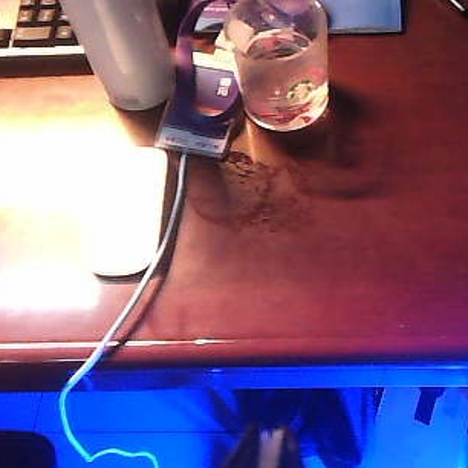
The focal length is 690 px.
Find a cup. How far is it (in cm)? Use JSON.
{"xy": [274, 25], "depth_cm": 53.0}
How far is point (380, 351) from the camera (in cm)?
47.7
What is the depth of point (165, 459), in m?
1.248
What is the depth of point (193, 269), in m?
0.513
